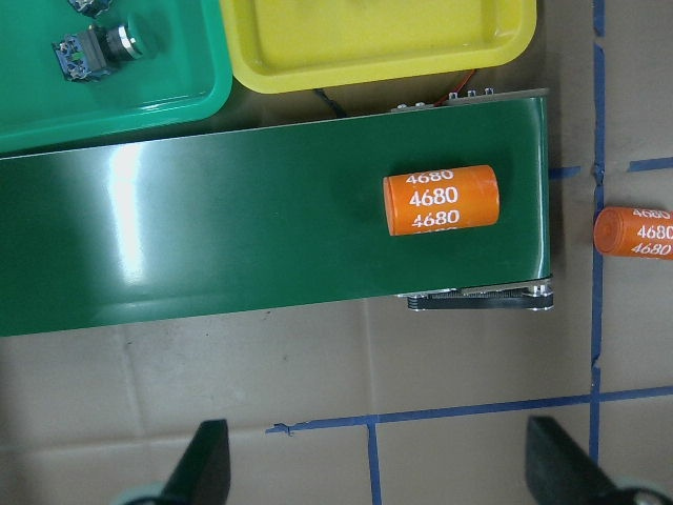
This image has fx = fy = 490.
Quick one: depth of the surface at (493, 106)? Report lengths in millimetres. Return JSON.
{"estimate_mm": 381}
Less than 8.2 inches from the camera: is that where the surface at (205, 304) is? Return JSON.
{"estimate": false}
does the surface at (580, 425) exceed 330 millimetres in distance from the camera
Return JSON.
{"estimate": true}
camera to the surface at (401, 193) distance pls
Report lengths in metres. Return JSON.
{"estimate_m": 0.366}
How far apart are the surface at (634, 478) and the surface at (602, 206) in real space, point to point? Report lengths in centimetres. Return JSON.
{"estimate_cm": 31.2}
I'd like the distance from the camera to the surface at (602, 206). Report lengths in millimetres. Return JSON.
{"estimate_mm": 471}
